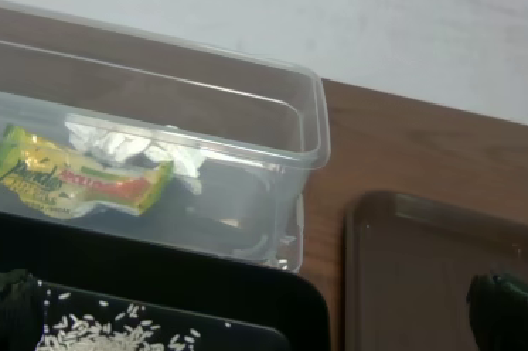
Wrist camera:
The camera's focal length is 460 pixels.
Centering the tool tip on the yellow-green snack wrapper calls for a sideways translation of 12.1 centimetres to the left.
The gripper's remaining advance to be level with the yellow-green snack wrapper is 16.9 centimetres.
